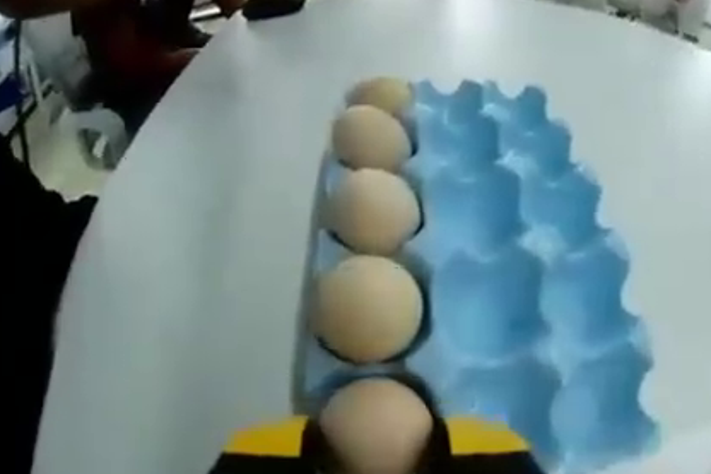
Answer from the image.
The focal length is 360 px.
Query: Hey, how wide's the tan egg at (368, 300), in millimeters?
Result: It measures about 38 millimeters.
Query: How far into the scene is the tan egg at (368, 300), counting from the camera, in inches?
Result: About 4.8 inches from the camera.
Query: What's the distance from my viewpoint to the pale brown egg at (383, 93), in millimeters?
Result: Close to 199 millimeters.
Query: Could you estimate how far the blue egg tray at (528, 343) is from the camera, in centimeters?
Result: I'd say 12.9 centimeters.
